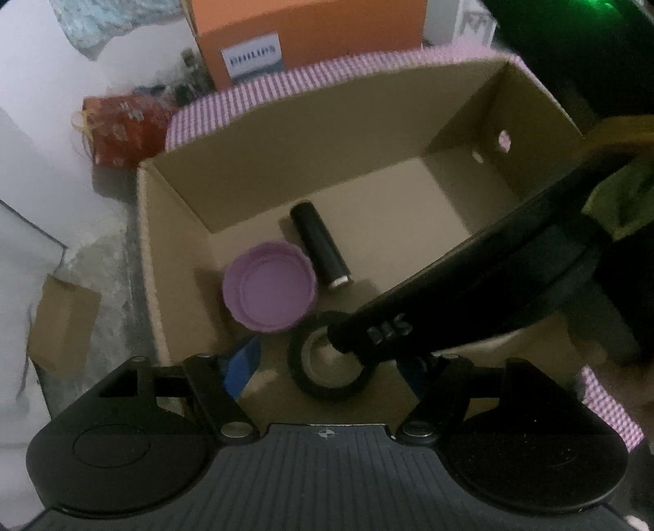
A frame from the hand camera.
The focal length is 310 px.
1. xyz of the red patterned packet relative to the camera, in inches, axes x right, y down, z forward.
-21.3, -14.1, 23.7
2. Tell me the x, y and z of the black cylinder as seen from the camera, in inches, with x right, y down, z forward.
-0.3, -0.7, 9.1
3. Give the position of the purple lid in the camera frame (x right, y down, z forward), in inches.
-1.8, 0.5, 9.1
4. Give the 3D coordinates of the black tape roll relative to the camera origin, in inches, with the axis convention x right, y down, z forward.
-0.7, 2.6, 8.0
